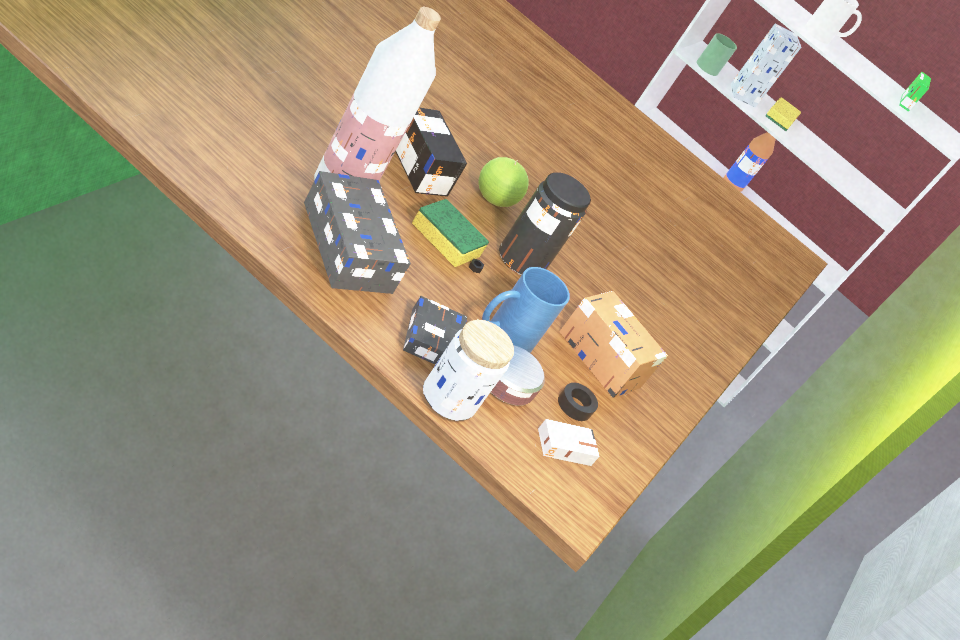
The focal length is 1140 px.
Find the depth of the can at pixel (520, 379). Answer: 1.52 m
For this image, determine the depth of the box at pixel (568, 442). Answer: 1.49 m
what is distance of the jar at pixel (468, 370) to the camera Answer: 1.39 m
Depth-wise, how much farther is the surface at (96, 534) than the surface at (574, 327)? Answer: 0.41 m
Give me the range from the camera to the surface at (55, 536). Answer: 2.04 m
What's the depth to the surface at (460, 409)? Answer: 1.44 m
